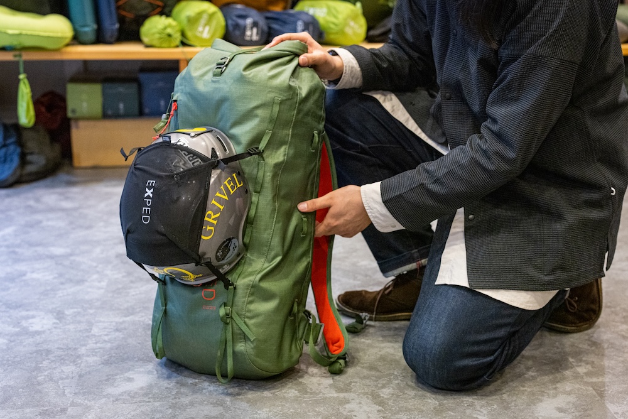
Physically, the green backpack @ (272, 220) is about 2.0 ft in length.
Edge to edge, the green backpack @ (272, 220) spans 1.1 ft.
The object referred to as the white shirt cuff @ (378, 208) is roughly 0.3 ft long.
Out of the white shirt cuff @ (378, 208) and the blue stuff sack @ (292, 24), closest to the camera is the white shirt cuff.
The green backpack @ (272, 220) is at a depth of 6.5 ft.
